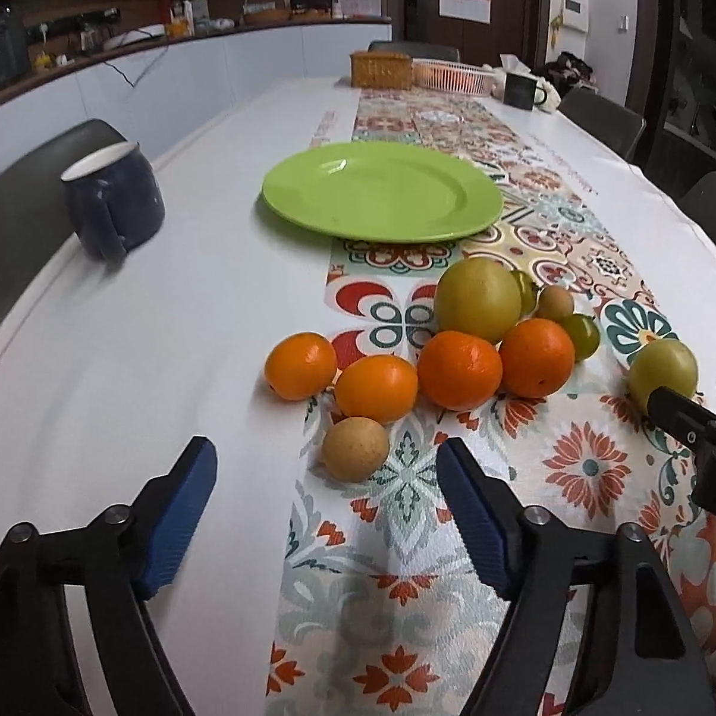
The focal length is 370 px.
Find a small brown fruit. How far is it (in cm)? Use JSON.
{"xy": [355, 448], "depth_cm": 13.9}
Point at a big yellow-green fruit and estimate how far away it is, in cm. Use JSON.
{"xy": [477, 298], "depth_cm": 16.9}
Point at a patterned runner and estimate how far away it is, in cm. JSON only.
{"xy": [408, 543], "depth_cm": 13.3}
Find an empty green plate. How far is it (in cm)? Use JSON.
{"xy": [381, 190], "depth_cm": 32.1}
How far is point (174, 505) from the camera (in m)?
0.079
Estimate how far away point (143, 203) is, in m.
0.273
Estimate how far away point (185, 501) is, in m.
0.085
